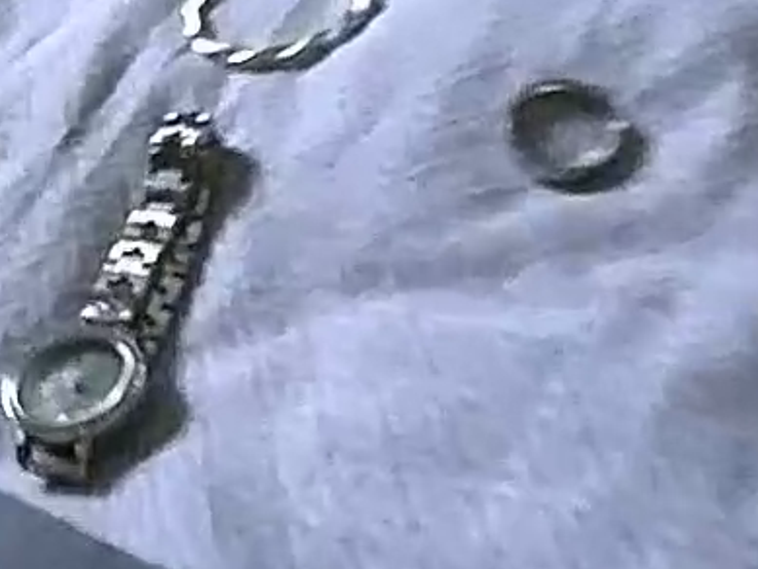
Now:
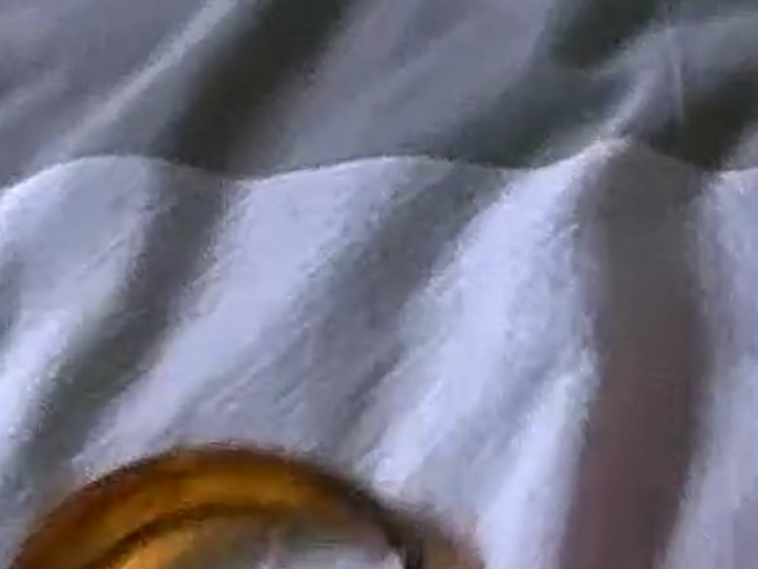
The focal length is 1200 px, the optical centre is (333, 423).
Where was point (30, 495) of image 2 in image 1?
out of view
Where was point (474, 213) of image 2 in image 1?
out of view
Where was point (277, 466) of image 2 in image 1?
out of view
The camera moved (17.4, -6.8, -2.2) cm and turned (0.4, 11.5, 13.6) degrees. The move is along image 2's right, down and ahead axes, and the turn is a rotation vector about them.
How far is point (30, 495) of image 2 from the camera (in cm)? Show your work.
Same point in image 1: out of view, so can't triangulate
Estimated depth ≈ 20.2 cm
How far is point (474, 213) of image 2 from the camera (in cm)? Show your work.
Same point in image 1: out of view, so can't triangulate
Estimated depth ≈ 21.7 cm
